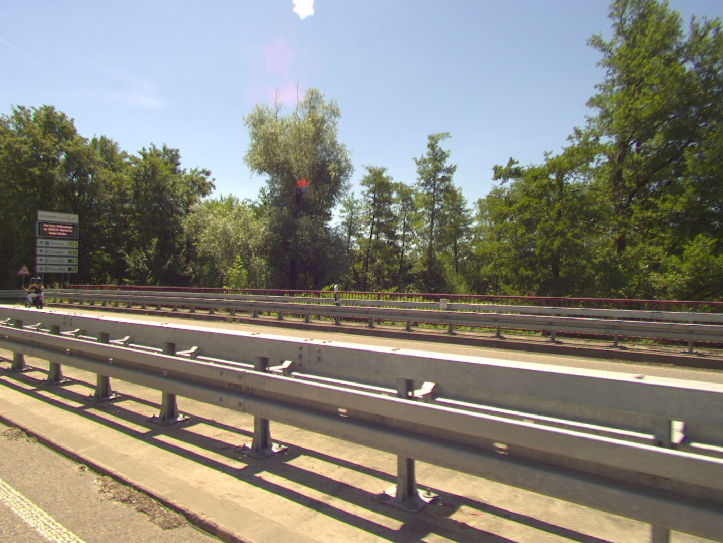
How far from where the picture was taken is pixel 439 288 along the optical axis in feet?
134

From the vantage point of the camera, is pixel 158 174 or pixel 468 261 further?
pixel 468 261

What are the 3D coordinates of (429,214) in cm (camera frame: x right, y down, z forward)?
(497, -411, 3793)

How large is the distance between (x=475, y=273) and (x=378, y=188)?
1373 cm

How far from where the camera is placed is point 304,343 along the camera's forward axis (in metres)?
13.4

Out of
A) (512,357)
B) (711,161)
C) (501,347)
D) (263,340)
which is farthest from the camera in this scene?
(711,161)

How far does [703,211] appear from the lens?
24781 millimetres

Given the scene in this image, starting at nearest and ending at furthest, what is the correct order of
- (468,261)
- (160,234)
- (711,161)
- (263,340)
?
(263,340)
(711,161)
(160,234)
(468,261)

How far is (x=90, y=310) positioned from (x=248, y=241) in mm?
10749

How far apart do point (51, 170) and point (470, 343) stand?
123ft

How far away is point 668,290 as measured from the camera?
77.5 feet

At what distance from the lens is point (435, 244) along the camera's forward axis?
3665cm

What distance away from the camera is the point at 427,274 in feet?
125

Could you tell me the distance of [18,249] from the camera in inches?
1430

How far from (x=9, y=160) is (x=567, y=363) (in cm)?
4202

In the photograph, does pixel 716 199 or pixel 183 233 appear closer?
pixel 716 199

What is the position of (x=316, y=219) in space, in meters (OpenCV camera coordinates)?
(-2.92, -3.25, 32.64)

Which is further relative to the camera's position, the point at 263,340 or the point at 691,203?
the point at 691,203

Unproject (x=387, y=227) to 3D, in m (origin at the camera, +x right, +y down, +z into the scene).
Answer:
(1.92, -3.27, 39.48)

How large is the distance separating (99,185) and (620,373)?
4166 cm

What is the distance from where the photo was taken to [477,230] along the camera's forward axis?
4731cm

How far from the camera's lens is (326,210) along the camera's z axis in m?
34.3

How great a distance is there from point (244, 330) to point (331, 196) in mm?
19933
